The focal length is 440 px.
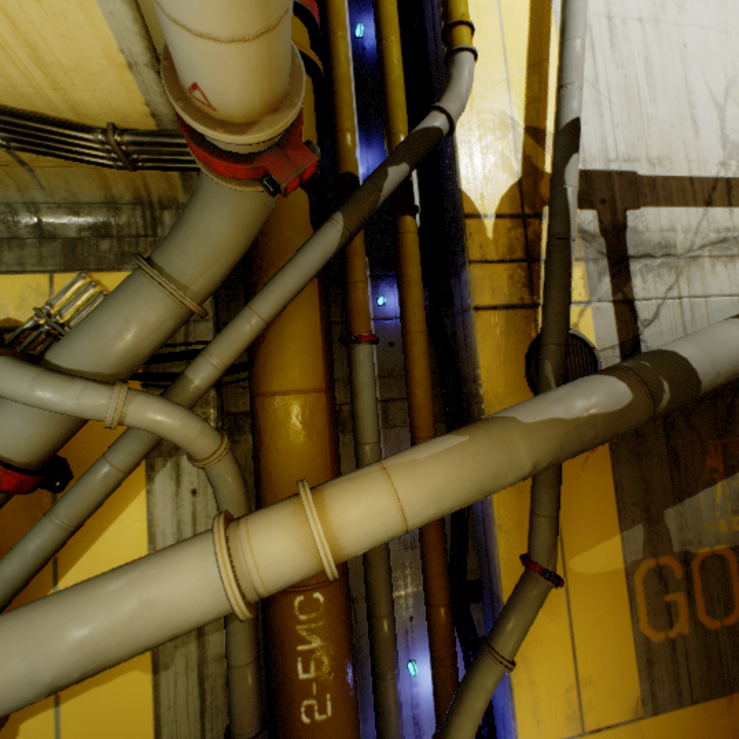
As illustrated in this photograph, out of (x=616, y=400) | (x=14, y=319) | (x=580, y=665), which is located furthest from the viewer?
(x=580, y=665)

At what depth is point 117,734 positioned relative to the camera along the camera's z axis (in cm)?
354

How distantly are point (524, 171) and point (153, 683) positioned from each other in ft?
18.5

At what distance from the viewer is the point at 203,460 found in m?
3.25

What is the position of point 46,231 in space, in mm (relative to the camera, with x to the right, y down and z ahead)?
(-2641, -1138, 3578)

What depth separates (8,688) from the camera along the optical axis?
7.76 feet

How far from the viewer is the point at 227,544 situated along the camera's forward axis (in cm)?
262

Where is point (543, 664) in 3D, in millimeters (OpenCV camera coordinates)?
(1613, 2711, 4207)

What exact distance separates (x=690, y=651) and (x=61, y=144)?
6.96 meters

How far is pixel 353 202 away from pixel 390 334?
142 centimetres

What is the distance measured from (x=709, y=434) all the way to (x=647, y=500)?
105 centimetres

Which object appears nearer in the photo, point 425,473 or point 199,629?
point 425,473

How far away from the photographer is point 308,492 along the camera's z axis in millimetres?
2763

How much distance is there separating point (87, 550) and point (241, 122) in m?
3.39

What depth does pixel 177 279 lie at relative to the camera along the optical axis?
10.0 ft

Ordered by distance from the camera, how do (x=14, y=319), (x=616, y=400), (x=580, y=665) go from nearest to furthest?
(x=616, y=400) < (x=14, y=319) < (x=580, y=665)

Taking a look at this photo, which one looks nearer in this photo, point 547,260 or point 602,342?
point 547,260

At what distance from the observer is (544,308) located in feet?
13.2

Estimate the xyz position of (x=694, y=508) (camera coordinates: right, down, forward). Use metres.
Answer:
(3.38, 1.44, 4.61)

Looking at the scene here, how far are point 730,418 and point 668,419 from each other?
796 millimetres

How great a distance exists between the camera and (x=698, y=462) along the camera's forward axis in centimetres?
465

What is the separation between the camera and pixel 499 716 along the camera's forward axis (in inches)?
174

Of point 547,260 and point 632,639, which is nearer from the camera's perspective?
point 547,260
